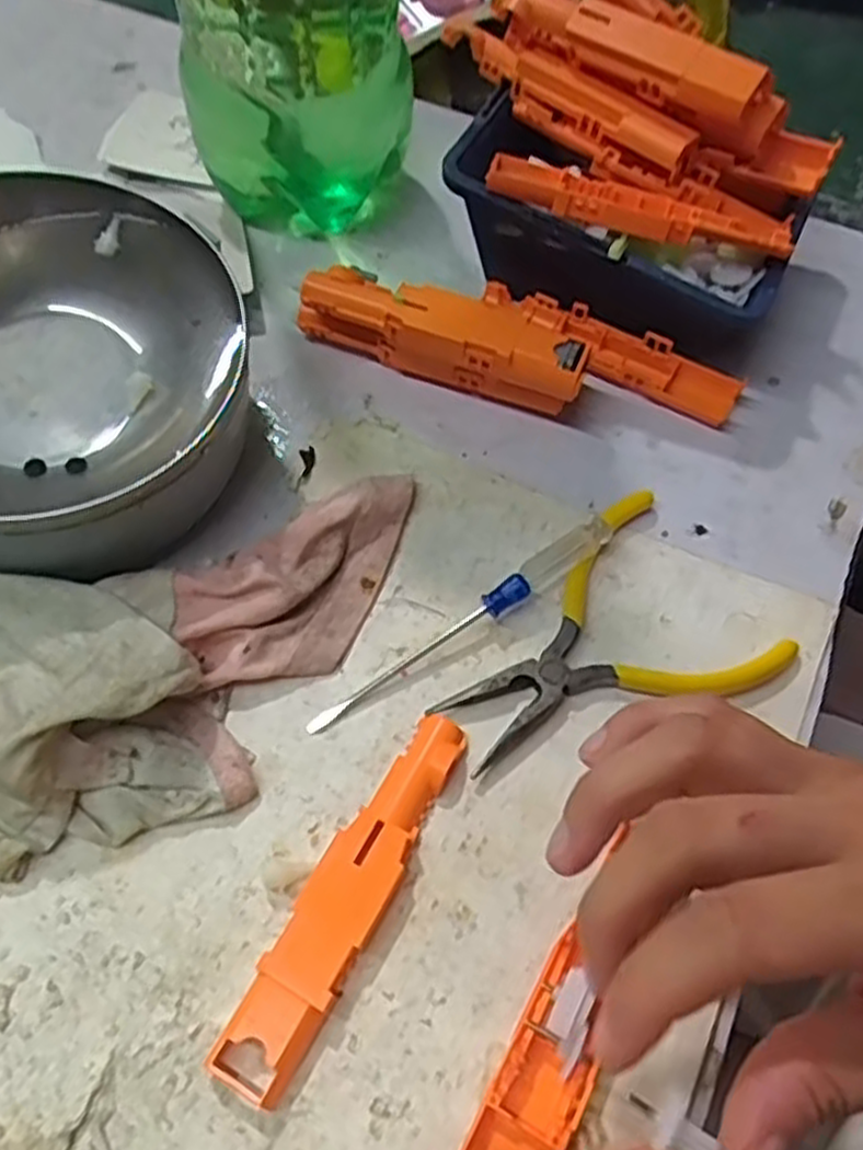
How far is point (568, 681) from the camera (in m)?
0.29
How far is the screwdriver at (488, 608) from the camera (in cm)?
29.8
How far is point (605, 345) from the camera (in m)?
0.35
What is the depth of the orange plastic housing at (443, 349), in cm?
34.7
